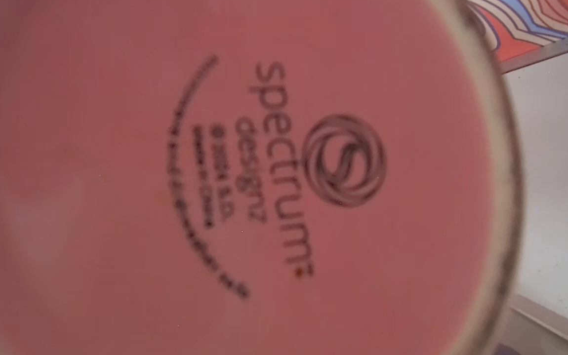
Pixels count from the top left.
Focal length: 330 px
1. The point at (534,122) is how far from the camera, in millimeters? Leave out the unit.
431
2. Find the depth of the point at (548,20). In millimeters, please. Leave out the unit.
455
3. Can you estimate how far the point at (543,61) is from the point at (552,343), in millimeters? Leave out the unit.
335
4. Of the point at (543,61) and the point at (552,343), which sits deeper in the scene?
point at (543,61)
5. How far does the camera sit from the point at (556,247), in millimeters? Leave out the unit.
342
